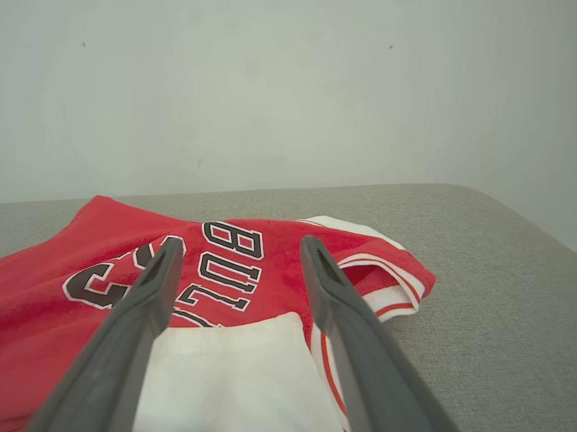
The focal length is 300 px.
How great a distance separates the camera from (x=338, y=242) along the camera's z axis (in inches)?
10.24

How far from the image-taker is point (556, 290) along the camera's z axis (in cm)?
29.4

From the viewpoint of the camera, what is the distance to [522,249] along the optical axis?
1.162ft

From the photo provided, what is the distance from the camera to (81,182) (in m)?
0.644

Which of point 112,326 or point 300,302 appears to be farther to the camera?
point 300,302

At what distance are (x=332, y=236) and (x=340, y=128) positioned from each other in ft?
1.422

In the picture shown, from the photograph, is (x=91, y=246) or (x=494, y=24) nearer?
(x=91, y=246)

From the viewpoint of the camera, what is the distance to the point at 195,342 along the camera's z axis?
0.203m

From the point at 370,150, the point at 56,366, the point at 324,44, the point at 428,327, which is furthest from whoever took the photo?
the point at 370,150

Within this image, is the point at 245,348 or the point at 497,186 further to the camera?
the point at 497,186

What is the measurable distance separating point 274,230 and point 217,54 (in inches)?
17.40

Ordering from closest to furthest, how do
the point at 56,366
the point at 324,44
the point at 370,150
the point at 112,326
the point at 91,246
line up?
the point at 112,326 < the point at 56,366 < the point at 91,246 < the point at 324,44 < the point at 370,150

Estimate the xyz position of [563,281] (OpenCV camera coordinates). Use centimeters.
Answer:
(26.9, 6.4, 30.7)

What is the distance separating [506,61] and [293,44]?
40.2 centimetres

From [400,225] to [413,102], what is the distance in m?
0.359

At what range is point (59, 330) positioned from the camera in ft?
0.673

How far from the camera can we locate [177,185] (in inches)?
26.19

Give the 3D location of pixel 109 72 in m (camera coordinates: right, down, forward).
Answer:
(-0.349, -0.282, 0.557)

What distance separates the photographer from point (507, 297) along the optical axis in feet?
0.921

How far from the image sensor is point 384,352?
6.8 cm

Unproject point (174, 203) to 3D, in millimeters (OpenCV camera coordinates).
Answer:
(-176, -21, 442)

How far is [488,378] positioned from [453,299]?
74 mm

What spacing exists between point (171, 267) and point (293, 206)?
336 millimetres
